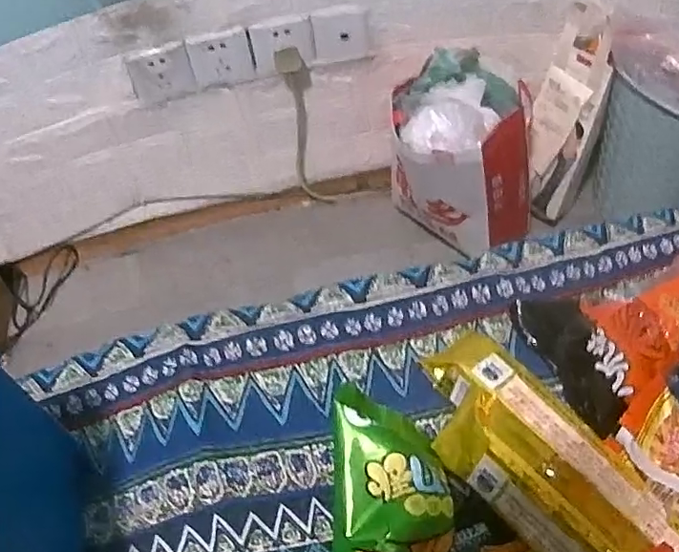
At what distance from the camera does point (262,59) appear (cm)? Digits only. 78.0
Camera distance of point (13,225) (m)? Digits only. 0.866
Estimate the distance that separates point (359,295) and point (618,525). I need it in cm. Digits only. 20.0
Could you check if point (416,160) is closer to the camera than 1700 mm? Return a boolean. true
